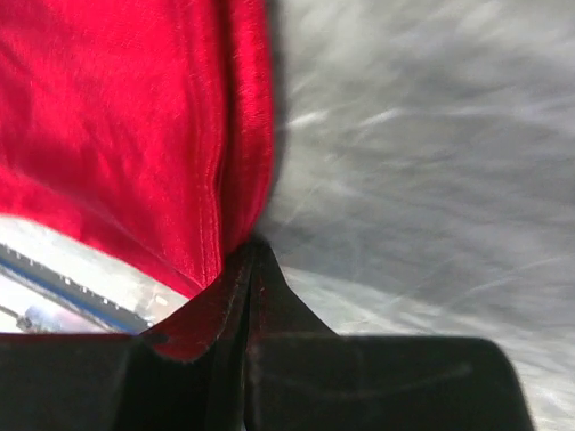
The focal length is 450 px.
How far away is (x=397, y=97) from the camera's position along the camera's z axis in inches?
3.06

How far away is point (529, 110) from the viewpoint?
0.069 meters

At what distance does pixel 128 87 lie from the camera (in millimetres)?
107

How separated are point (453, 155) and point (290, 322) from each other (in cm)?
4.3

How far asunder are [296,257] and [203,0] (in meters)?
0.087

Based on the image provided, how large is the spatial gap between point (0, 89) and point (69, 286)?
26.9 cm

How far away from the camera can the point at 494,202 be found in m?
0.088

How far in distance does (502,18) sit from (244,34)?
1.60 inches

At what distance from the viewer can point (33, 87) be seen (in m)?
0.127

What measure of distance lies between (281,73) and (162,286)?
18.9 centimetres

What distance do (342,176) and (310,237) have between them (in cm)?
3.2

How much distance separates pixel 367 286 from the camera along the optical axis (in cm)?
13.9

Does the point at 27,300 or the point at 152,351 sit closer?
the point at 152,351

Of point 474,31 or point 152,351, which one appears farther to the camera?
point 474,31

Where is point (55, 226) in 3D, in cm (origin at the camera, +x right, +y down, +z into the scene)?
(-11.7, 0.5, 22.1)

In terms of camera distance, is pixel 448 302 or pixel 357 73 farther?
pixel 448 302

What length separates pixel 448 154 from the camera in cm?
8.3

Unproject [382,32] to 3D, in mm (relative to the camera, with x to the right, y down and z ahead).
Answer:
(15, -28, 69)

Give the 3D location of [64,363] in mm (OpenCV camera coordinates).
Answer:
(-16, 11, 32)

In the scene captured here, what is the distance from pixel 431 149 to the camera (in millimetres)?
84

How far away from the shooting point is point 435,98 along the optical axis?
0.075m

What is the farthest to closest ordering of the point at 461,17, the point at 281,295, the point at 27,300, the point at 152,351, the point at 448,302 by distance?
1. the point at 27,300
2. the point at 448,302
3. the point at 281,295
4. the point at 461,17
5. the point at 152,351

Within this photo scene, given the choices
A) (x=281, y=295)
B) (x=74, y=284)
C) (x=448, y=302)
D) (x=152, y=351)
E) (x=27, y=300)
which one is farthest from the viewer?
(x=27, y=300)
